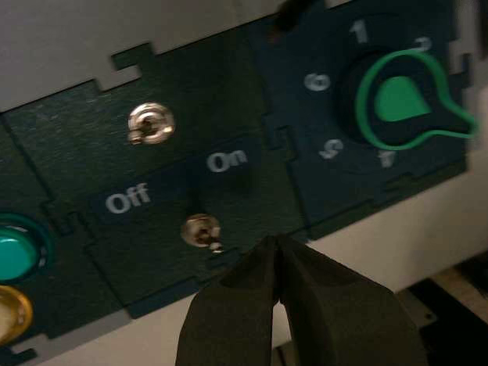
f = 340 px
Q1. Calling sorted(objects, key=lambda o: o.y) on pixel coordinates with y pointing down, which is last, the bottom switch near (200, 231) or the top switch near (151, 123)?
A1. The bottom switch

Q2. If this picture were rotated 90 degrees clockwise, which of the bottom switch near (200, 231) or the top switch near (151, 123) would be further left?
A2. The bottom switch

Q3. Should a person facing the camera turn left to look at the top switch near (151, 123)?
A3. No

